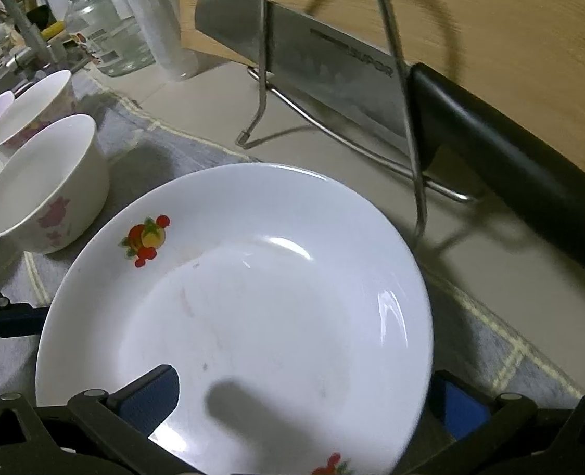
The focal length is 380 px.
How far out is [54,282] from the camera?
222 millimetres

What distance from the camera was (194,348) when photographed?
171 mm

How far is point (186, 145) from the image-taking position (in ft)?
0.881

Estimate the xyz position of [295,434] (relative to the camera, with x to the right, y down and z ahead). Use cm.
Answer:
(0.1, 7.8, 14.0)

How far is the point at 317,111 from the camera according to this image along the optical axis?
0.863 ft

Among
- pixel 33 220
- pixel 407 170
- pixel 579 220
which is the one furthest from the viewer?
pixel 33 220

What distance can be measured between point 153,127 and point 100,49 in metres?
0.167

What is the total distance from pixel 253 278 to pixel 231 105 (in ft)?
0.545

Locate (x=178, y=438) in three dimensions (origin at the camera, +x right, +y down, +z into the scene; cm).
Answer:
(-5.1, 8.6, 14.7)

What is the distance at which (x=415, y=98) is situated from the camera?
131 mm

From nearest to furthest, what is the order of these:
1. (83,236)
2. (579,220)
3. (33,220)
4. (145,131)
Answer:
(579,220) < (33,220) < (83,236) < (145,131)

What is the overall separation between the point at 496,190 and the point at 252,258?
0.117 m

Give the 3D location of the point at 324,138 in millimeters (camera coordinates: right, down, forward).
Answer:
(20, -64, 242)

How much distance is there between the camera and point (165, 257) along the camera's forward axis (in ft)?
0.657

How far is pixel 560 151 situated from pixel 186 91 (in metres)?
0.301

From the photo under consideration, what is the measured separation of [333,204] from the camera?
169mm

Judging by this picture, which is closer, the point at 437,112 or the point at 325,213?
the point at 437,112

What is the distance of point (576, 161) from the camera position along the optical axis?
108 millimetres

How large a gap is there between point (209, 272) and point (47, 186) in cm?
18.1

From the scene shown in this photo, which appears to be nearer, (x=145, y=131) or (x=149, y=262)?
(x=149, y=262)

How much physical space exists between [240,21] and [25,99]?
29.1 cm

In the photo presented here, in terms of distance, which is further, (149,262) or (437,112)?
(149,262)

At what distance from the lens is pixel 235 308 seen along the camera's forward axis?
17.8cm
